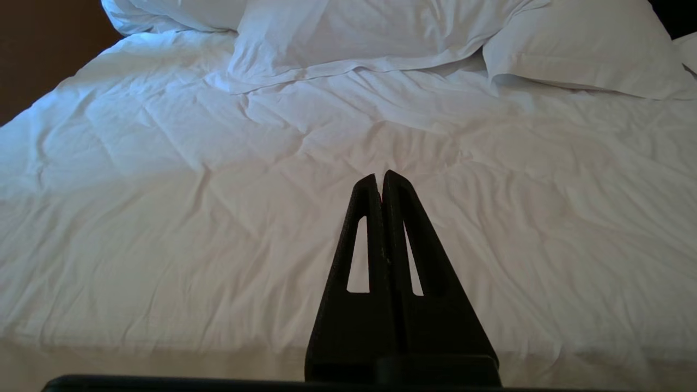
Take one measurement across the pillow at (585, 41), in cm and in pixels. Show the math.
Actual size ~ 38.7 cm
Opposite edges: (499, 32), (677, 52)
Size in the image = sqrt((677 - 499)**2 + (52 - 32)**2) = 179 px
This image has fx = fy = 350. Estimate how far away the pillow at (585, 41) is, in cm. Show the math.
Distance = focal length * actual size / size in the image = 350 * 38.7 / 179 = 75.7 cm
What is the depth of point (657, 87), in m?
0.761
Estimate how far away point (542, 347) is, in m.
0.401
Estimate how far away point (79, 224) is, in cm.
52.6
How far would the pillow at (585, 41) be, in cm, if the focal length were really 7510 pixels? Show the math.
Distance = focal length * actual size / size in the image = 7510 * 38.7 / 179 = 1623.7 cm
